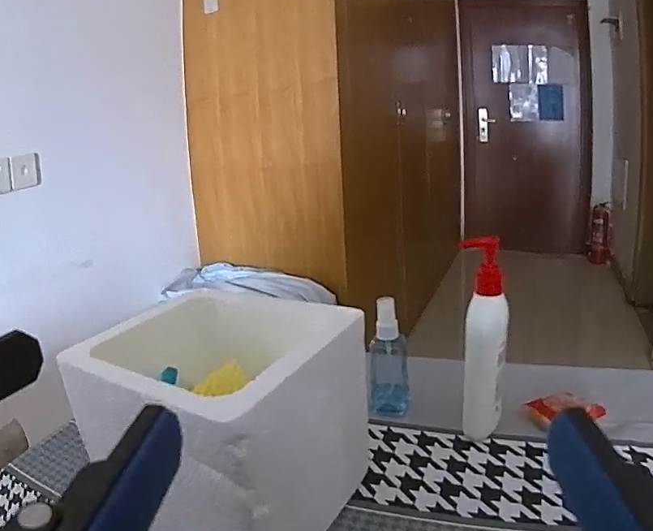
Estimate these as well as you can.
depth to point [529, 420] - 48.1 cm
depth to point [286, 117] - 156.0 cm
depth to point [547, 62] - 332.5 cm
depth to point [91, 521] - 7.1 cm
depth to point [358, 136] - 166.1 cm
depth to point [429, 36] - 265.3 cm
